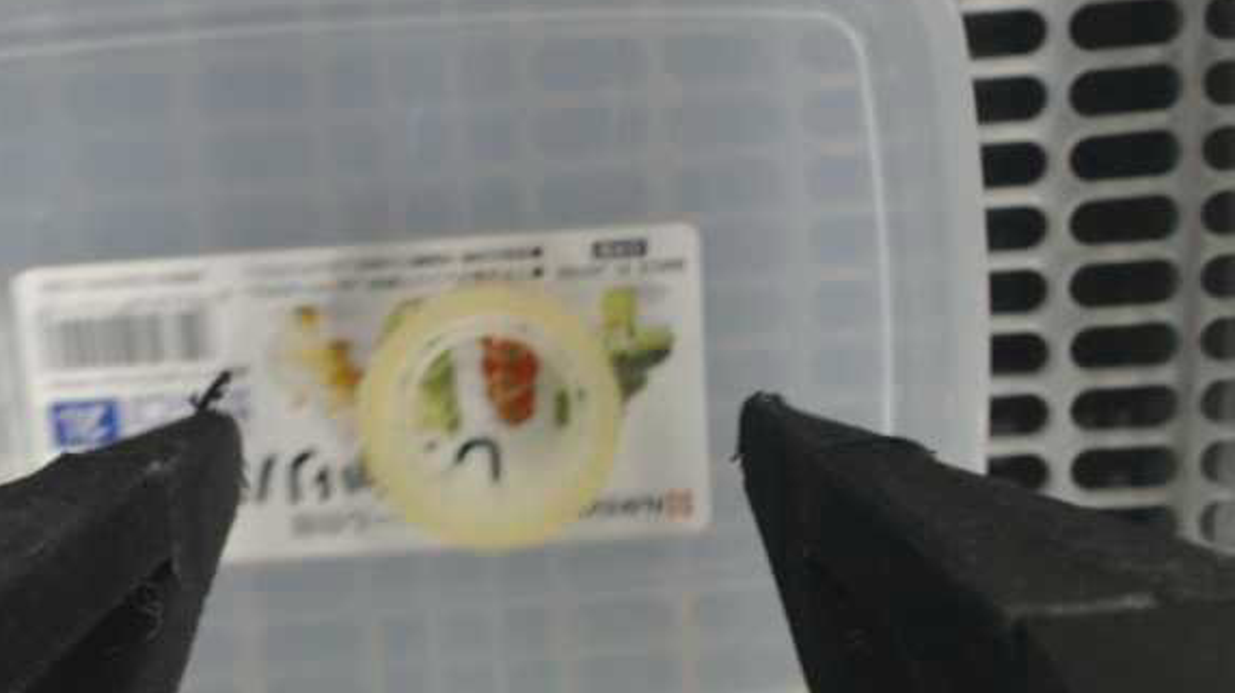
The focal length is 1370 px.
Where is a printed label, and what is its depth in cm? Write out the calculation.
Position in the image: (124, 340)
Endpoints: (35, 422), (703, 377)
Size in pixels = √((703 − 35)² + (422 − 377)²) = 670 px
Physical size ≈ 11.2 cm
Depth = focal length × physical size / size in pixels = 1370 × 11.2 / 670 = 22.9 cm
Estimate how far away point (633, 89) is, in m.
0.224
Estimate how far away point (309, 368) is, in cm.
23.0
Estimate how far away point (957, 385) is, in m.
0.232
